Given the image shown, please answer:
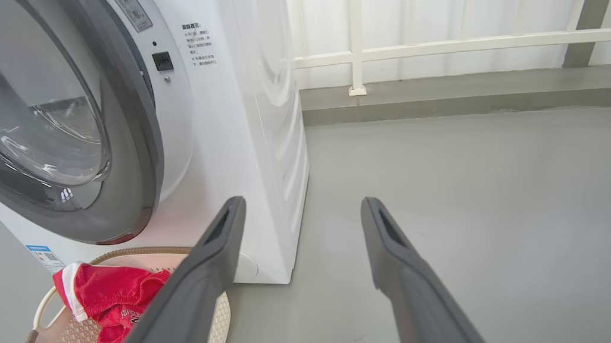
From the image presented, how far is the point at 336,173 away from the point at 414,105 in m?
0.50

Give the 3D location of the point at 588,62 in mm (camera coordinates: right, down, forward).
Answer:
(1245, -481, 1299)

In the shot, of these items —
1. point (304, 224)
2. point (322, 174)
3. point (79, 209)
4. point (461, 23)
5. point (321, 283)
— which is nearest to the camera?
point (79, 209)

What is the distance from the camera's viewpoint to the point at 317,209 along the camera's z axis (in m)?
0.84

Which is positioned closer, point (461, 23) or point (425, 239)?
point (425, 239)

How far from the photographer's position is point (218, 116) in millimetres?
399

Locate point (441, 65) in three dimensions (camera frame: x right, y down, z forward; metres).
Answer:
(0.634, -0.499, 1.402)

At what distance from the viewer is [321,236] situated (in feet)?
2.46

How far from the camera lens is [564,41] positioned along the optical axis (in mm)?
1182

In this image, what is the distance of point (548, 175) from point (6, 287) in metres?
1.54

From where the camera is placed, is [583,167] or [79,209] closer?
[79,209]

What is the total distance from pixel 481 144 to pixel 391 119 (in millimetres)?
365

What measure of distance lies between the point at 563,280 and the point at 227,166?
681 mm

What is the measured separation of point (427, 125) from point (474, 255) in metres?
0.65

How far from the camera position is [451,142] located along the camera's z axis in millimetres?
1045

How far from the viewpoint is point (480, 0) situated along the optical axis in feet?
3.83

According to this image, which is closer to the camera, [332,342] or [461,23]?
[332,342]

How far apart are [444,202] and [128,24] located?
0.79 m

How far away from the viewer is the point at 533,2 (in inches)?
45.37

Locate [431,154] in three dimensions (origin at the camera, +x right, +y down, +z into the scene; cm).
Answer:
(42.2, -5.6, 100.4)

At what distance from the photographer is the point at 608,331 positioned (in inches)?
18.95

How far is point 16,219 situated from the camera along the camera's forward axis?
578 mm

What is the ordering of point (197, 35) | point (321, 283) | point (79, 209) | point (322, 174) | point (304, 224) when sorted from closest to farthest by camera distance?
point (197, 35) → point (79, 209) → point (321, 283) → point (304, 224) → point (322, 174)
